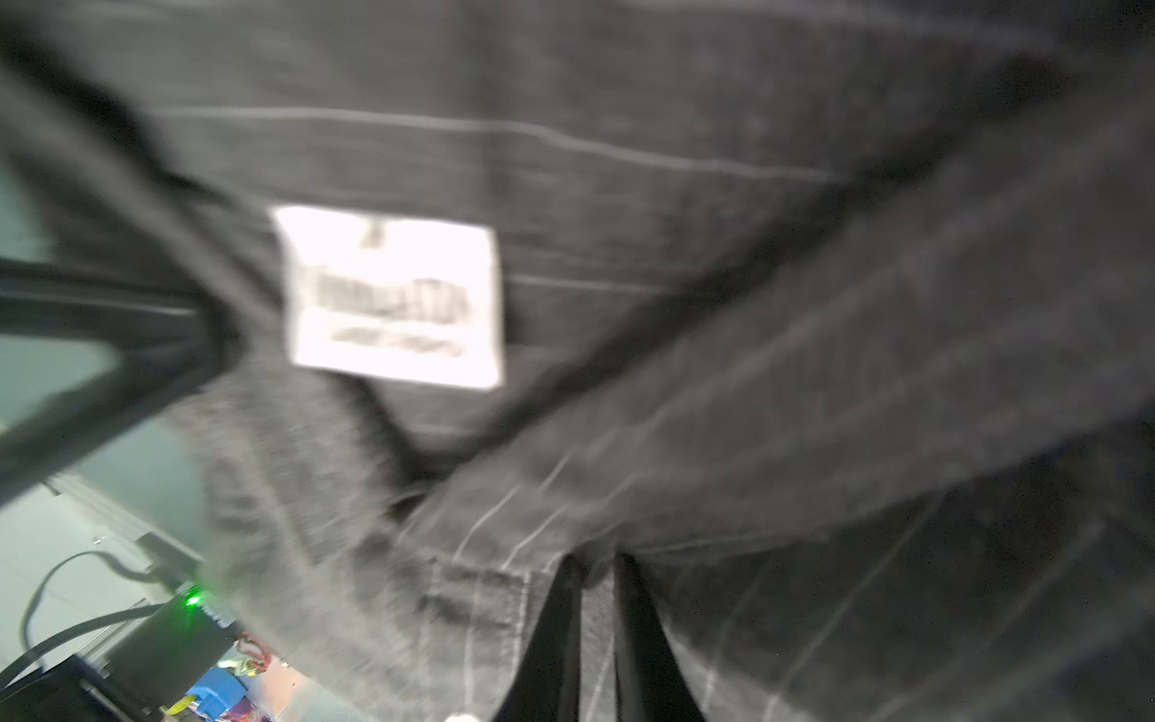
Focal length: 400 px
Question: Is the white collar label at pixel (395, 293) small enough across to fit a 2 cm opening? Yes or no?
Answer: No.

